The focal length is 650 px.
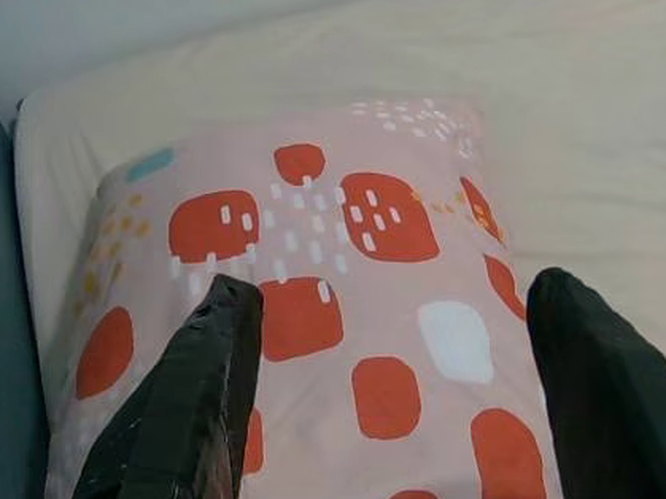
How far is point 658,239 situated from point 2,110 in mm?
806

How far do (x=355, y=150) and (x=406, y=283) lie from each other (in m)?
0.139

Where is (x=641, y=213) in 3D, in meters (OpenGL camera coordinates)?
(0.308, 0.036, -0.648)

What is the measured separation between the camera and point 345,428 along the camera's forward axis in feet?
1.090

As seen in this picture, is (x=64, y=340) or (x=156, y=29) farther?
(x=156, y=29)

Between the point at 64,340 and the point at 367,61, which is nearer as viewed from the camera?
the point at 64,340

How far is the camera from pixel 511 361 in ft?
1.267

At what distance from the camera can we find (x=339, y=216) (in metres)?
0.432

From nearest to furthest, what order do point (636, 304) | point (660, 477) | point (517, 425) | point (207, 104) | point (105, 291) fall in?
point (660, 477) < point (517, 425) < point (105, 291) < point (636, 304) < point (207, 104)

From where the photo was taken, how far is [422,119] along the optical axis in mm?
563

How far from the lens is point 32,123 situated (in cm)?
78.9

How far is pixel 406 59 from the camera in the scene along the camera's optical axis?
2.755 feet

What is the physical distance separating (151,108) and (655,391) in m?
0.816

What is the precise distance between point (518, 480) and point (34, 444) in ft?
1.225

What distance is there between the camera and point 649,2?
92.8 cm

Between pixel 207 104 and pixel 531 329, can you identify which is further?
pixel 207 104

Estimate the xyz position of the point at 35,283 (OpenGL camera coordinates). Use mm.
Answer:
(-295, -34, -641)

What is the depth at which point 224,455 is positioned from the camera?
0.266 ft

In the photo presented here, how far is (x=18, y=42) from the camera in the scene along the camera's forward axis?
0.816 meters

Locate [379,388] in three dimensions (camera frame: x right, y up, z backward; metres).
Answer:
(0.025, -0.074, -0.348)

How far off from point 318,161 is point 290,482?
24.6 cm

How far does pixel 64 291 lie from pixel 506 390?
469 mm

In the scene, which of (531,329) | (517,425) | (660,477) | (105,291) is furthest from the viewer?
(105,291)
